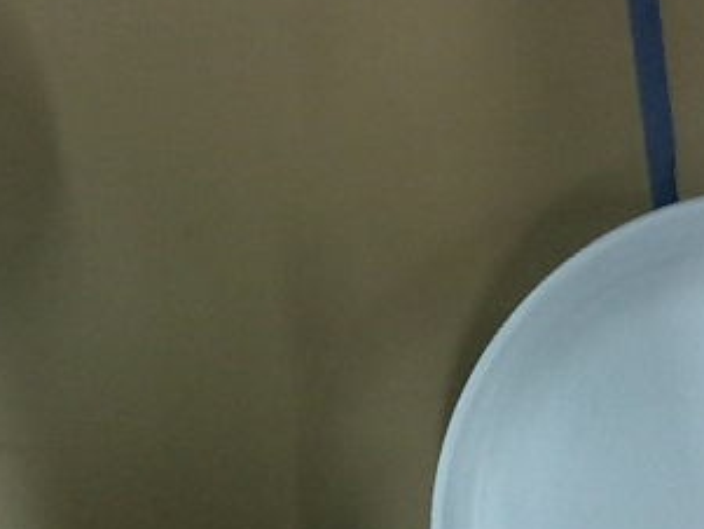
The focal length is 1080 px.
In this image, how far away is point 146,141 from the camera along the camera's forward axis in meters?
0.345

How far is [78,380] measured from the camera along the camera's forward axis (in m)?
0.346

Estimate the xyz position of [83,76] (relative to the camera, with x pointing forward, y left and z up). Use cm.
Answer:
(34.2, 8.3, 5.8)

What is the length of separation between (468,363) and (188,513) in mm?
105

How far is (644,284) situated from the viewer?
0.346 metres

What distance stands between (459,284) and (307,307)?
0.166 ft

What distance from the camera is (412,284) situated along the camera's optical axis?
1.165 ft

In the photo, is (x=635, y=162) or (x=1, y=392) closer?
(x=1, y=392)

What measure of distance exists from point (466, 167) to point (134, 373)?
12.6 cm

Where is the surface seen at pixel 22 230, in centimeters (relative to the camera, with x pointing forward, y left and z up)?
(34.0, 10.2, 1.0)

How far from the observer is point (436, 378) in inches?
14.13

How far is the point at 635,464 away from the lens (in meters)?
0.359

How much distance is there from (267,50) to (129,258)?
7.9 centimetres

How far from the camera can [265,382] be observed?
0.353 m

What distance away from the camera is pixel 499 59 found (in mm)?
352

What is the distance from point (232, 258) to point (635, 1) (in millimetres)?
156

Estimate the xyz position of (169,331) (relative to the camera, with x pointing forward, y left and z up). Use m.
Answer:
(0.350, 0.059, -0.022)

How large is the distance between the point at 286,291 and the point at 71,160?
0.257ft

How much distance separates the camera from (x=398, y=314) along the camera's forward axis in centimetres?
35.6
